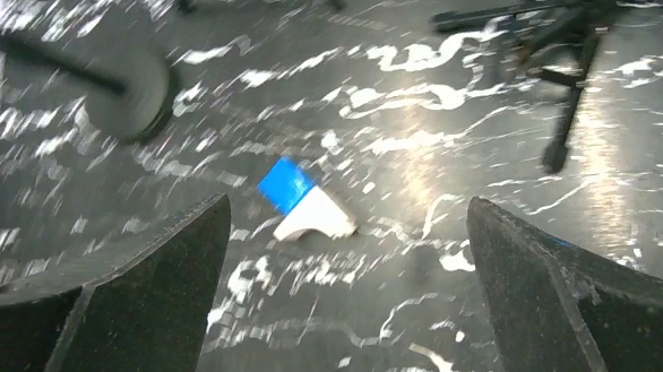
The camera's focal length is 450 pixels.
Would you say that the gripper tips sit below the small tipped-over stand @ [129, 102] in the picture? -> yes
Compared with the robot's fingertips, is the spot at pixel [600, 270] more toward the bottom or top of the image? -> bottom
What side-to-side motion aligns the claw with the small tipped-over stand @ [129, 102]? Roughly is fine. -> left 225 mm
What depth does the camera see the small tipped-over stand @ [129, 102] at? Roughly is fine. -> 444 mm
